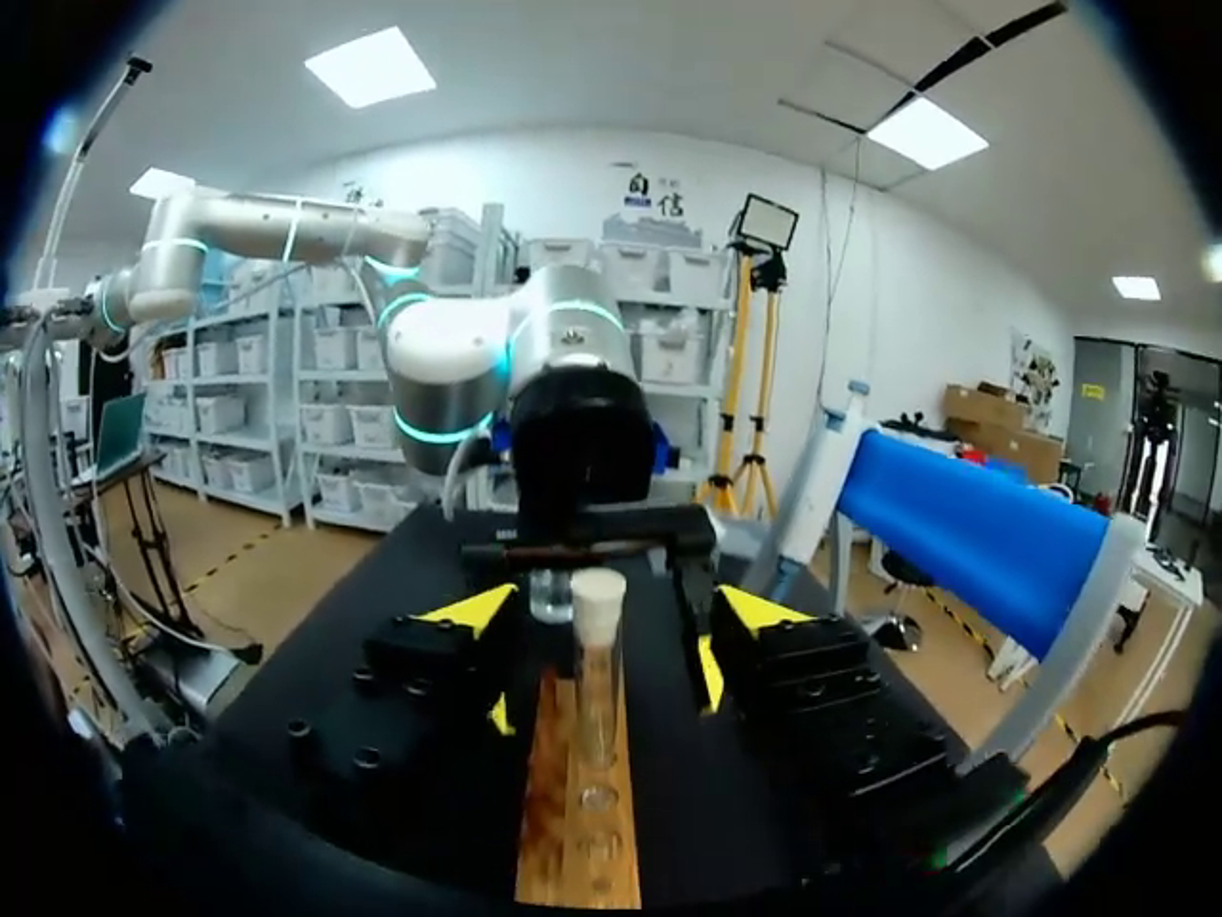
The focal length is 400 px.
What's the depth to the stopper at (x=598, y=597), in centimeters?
approximately 14.9 centimeters
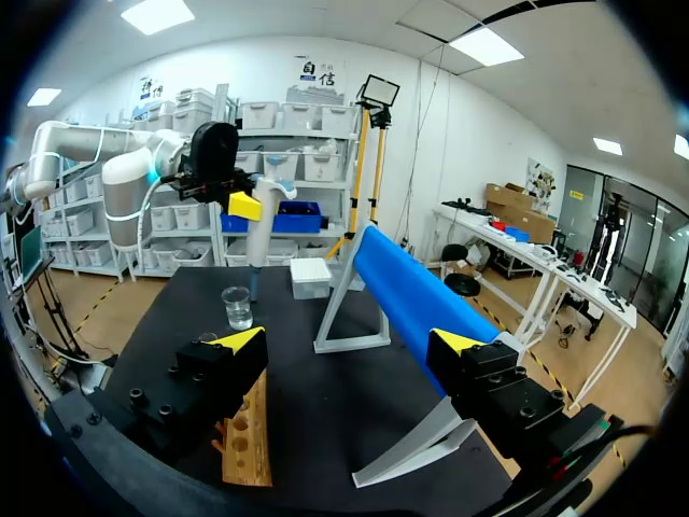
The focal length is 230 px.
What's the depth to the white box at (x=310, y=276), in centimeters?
approximately 60.1 centimeters
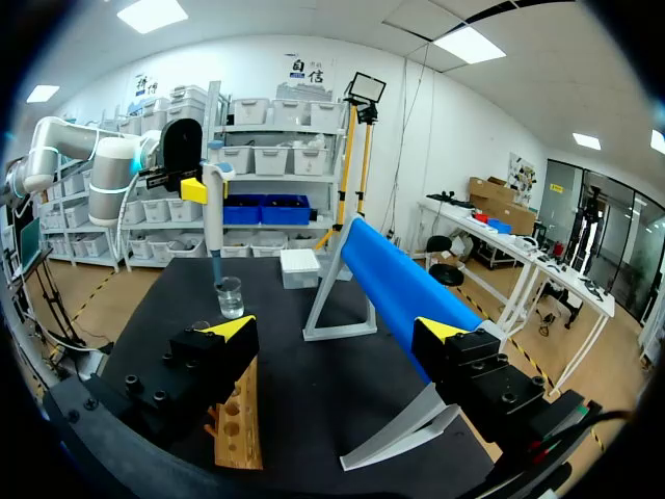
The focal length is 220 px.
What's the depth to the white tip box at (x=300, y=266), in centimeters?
approximately 60.1 centimeters
